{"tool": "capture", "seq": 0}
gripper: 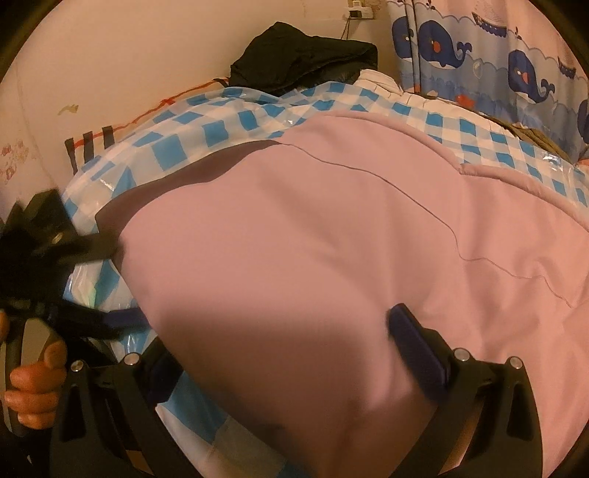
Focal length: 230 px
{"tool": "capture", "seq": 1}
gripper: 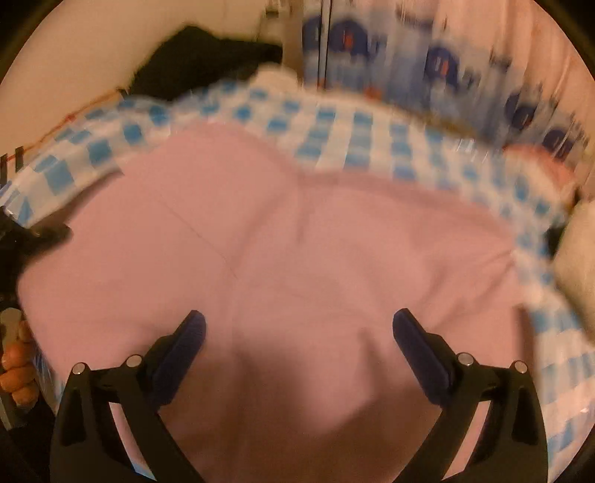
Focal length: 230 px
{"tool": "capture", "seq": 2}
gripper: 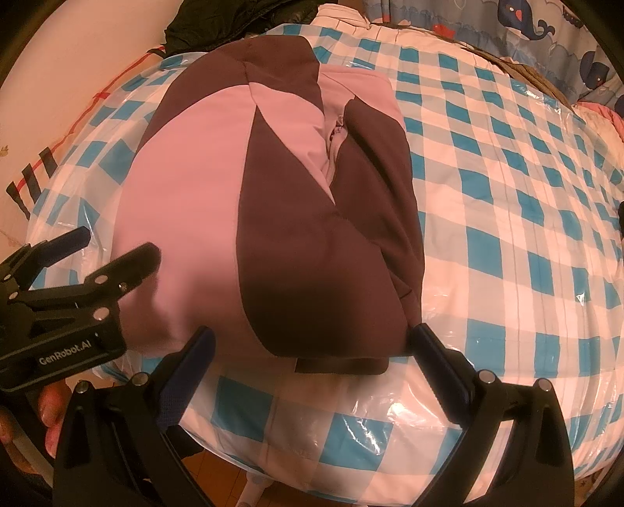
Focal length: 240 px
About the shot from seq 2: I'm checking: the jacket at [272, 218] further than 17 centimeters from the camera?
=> No
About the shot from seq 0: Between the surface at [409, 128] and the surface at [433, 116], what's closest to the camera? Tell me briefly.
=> Pretty sure it's the surface at [409, 128].
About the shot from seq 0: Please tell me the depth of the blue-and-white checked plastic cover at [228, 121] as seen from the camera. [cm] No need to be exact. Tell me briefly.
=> Maybe 43 centimeters.
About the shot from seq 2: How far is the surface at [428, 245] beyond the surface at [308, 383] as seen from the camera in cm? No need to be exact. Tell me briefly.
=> 4 centimeters more distance.
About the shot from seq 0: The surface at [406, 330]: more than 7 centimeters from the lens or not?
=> Yes
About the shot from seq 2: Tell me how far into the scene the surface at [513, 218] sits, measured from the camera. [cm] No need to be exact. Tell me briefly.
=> Estimated at 23 centimeters.
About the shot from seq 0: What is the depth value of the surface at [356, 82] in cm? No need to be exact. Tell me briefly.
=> Roughly 60 centimeters from the viewpoint.
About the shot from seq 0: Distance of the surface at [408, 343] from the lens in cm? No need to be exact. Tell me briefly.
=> I'd say 9 centimeters.
